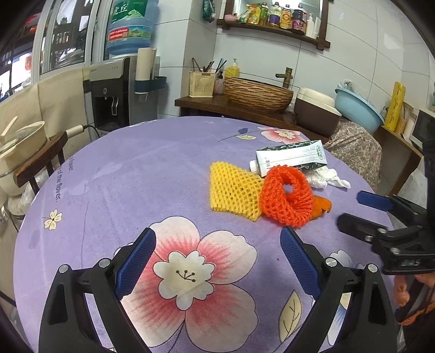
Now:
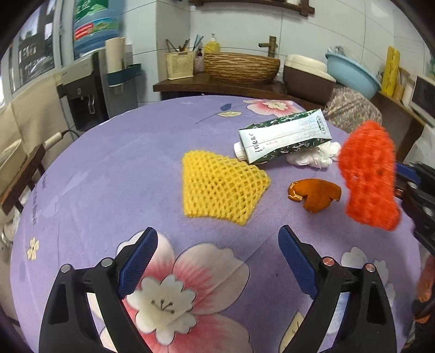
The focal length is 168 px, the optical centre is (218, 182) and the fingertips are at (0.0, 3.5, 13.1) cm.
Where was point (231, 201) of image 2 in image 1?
[247, 202]
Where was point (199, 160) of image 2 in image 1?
[224, 169]
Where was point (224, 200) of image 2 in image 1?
[242, 201]
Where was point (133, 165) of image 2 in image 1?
[164, 165]
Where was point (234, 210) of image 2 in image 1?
[248, 208]
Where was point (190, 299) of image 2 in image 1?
[209, 271]
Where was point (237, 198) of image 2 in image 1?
[251, 201]
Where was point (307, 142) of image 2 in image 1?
[307, 165]
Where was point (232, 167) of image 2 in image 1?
[248, 178]
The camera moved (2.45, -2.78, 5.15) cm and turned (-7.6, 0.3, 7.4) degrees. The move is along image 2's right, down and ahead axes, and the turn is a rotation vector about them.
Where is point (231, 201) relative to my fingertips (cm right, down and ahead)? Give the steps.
In image 1: (247, 202)
Lens distortion: small
Without the rotation = (247, 202) rotated by (7.6, -0.3, -7.4) degrees = (247, 176)
Disparity in y = 176 - 201 = -25 px
Pixels from centre = 176 - 182 = -6 px
Depth = (focal length · move down - pixels from centre · move ahead) / disparity = (168 · (-2.78) - (-6) · 5.15) / (-25) = (-467.04 - (-30.9)) / (-25) = -436.14 / (-25) = 17.4 cm
Right of the camera = (x - centre x) · depth / focal length = (231 - 218) · 17.4 / 168 = 1.3 cm
Down from the camera = (y - centre y) · depth / focal length = (201 - 182) · 17.4 / 168 = 2.0 cm
Offset = (right, down, depth) - fingertips = (1.3, 2.0, 17.4) - (0.0, 3.5, 13.1) = (1.3, -1.5, 4.3) cm
Between the fingers? no
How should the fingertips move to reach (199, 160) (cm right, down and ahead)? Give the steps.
In image 1: (224, 169)
Lens distortion: small
Without the rotation = (224, 169) rotated by (7.6, -0.3, -7.4) degrees = (220, 146)
Disparity in x = 220 - 199 = 21 px
Pixels from centre = 220 - 218 = 2 px
Depth = (focal length · move right - pixels from centre · move ahead) / disparity = (168 · 2.45 - 2 · 5.15) / 21 = (411.6 - 10.3) / 21 = 401.3 / 21 = 19.1 cm
Right of the camera = (x - centre x) · depth / focal length = (199 - 218) · 19.1 / 168 = -2.2 cm
Down from the camera = (y - centre y) · depth / focal length = (160 - 182) · 19.1 / 168 = -2.5 cm
Offset = (right, down, depth) - fingertips = (-2.2, -2.5, 19.1) - (0.0, 3.5, 13.1) = (-2.2, -6.0, 6.0) cm
Between the fingers? no
